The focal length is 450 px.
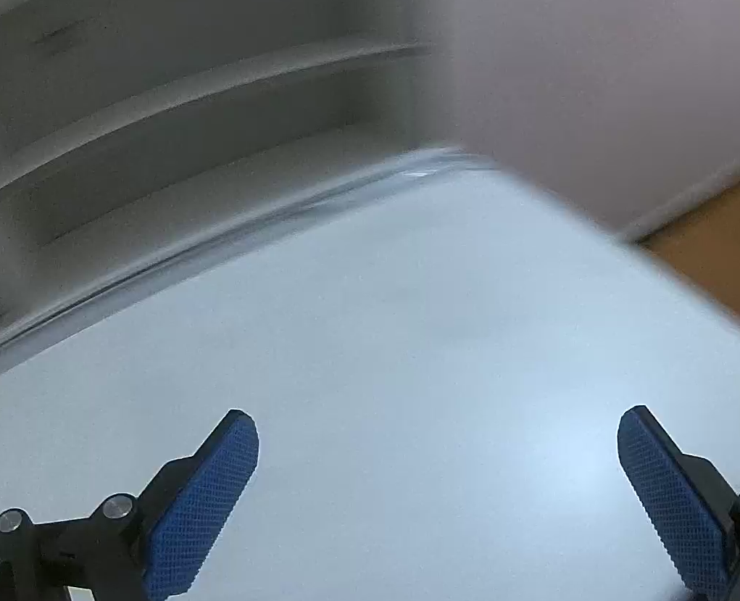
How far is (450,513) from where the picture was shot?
0.624 feet

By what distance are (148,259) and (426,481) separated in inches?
12.58

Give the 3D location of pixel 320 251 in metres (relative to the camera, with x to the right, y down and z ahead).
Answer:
(-0.040, -0.039, 0.356)

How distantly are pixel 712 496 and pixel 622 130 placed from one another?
1.11 meters

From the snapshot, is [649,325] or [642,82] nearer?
[649,325]

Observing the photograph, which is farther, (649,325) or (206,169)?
(206,169)

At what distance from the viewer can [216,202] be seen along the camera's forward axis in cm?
44.5

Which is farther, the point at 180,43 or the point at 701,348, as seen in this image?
the point at 180,43

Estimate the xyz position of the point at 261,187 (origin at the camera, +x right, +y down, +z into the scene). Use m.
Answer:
(-0.118, -0.118, 0.455)

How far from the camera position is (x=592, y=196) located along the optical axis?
0.99 meters

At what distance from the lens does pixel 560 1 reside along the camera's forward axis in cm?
61.7

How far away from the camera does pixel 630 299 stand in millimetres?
271

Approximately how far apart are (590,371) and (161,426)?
260 mm

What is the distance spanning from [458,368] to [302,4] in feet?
1.50

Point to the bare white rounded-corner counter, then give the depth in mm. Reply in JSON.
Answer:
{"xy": [403, 339], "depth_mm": 276}

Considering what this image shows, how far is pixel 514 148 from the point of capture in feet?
2.59

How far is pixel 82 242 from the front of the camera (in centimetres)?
43.3

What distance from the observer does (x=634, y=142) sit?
95.8 cm
